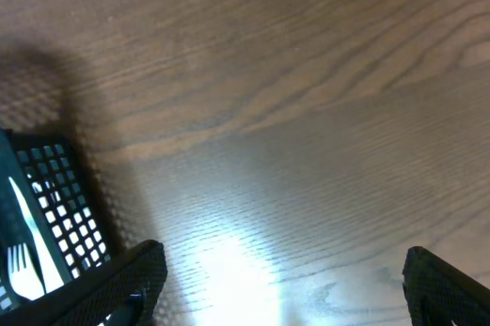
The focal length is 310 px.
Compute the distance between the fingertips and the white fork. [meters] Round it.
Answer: 0.33 meters, roughly.
